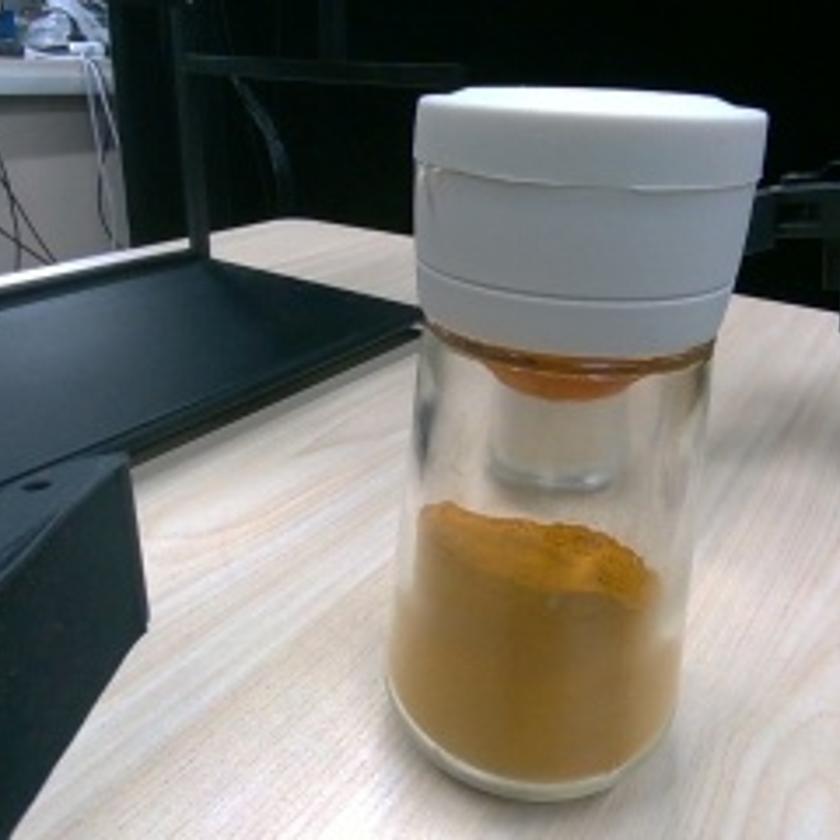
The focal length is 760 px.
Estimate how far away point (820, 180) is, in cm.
30.6
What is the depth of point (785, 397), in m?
0.360
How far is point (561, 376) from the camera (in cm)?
12.0
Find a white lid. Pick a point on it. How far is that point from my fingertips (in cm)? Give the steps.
Where the fingertips would meet: at (509, 471), depth ≈ 11.4 cm
White lid: at (586, 183), depth ≈ 10.5 cm
Ahead = object depth − fingertip depth = 10.5 − 11.4 = -0.9 cm
Right of the fingertips ≈ 1.0 cm
Down from the fingertips ≈ -4.0 cm
Straight-line distance = √(ahead² + right² + down²) = √((-0.9)² + 1.0² + (-4.0)²) = 4.2 cm
